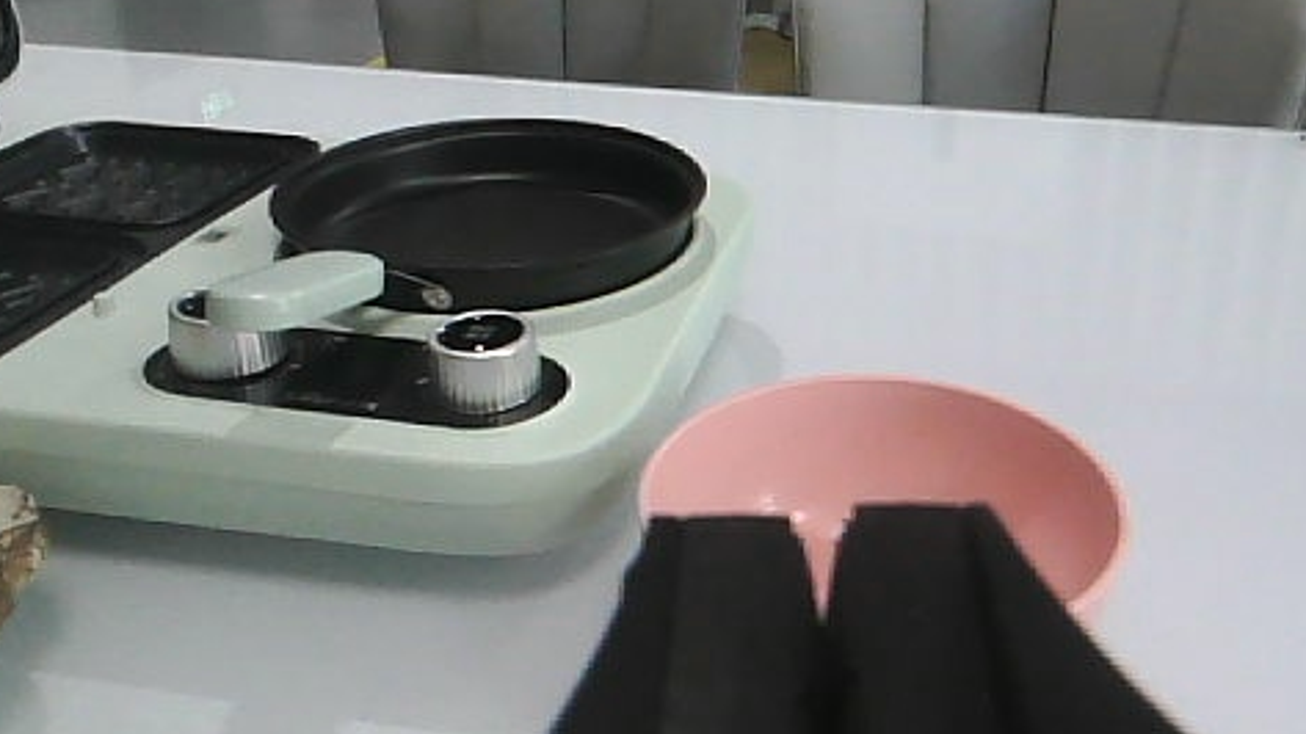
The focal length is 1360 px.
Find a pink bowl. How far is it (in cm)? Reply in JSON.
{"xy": [807, 451], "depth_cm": 42.4}
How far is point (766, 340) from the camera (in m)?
0.587
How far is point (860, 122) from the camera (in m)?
0.877
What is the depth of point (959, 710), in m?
0.089
